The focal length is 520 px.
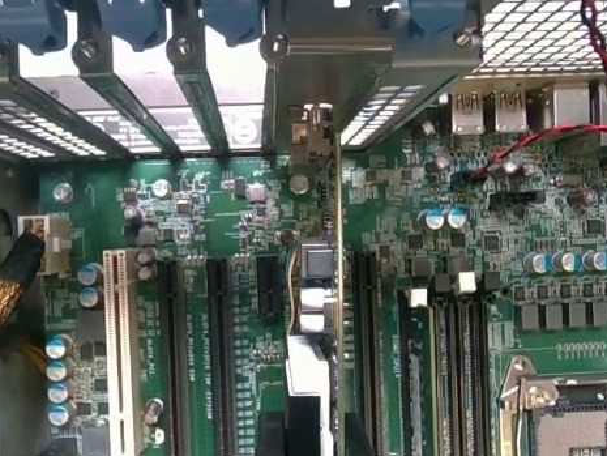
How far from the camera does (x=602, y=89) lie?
0.669 feet

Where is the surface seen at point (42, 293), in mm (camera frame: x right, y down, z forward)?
(-111, 28, 210)

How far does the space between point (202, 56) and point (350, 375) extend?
0.15 metres

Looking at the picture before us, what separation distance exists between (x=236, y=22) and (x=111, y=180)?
134mm

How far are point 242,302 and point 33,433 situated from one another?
10.3 cm

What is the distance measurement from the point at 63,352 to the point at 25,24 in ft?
0.48

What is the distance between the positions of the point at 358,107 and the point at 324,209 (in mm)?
76

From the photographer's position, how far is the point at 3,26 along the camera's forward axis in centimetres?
9.6

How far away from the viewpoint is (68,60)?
11.0 cm

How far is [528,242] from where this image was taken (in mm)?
231

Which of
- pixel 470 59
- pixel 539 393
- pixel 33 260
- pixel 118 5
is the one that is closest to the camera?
pixel 118 5

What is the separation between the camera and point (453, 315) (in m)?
0.22

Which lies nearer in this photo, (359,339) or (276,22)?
(276,22)

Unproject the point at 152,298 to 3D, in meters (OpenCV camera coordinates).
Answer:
(-0.064, 0.030, 0.214)

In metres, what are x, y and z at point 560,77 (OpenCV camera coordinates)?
(0.097, -0.056, 0.200)

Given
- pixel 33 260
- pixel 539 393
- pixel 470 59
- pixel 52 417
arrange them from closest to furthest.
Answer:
pixel 470 59 → pixel 33 260 → pixel 52 417 → pixel 539 393

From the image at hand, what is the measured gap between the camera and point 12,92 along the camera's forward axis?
0.12 meters

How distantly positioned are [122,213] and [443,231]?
139 mm

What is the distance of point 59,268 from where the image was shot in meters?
0.20

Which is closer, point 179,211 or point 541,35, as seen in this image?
point 541,35

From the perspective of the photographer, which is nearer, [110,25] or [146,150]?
[110,25]

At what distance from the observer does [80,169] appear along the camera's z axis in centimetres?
21.4

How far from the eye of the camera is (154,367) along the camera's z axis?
0.21 m
